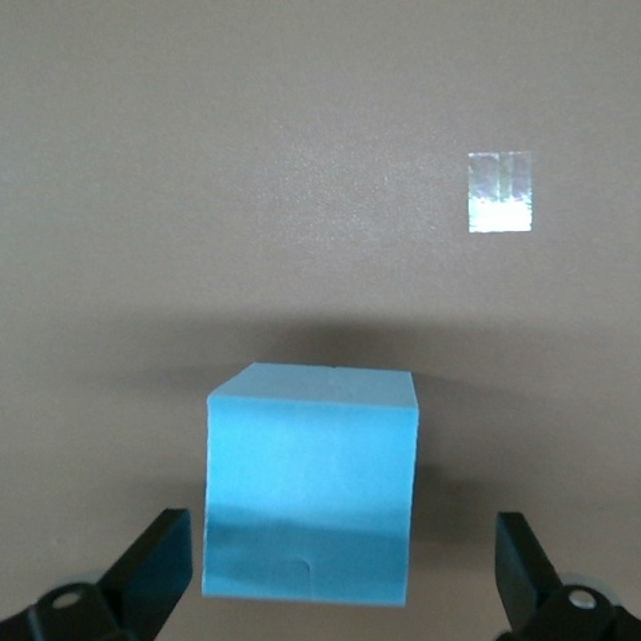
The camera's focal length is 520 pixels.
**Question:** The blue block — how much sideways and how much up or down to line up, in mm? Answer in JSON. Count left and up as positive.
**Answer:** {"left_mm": 8, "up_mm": 31}

